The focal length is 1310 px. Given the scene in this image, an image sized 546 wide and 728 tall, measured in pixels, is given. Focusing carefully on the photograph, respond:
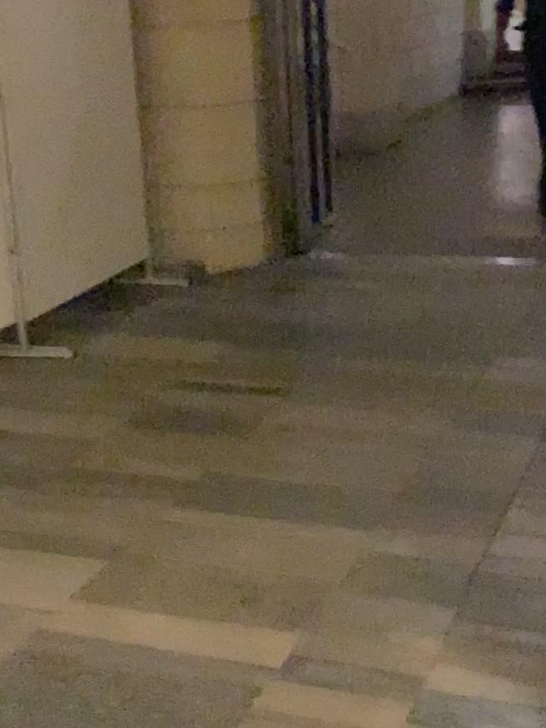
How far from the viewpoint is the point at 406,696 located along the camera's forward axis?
8.89 feet

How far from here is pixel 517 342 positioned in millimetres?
4959

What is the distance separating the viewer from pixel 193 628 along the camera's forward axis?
3.02 m

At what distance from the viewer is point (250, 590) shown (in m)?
3.18

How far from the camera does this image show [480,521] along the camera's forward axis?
3.49 metres

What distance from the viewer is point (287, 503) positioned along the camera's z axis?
12.0 ft

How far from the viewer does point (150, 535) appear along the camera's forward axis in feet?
11.5
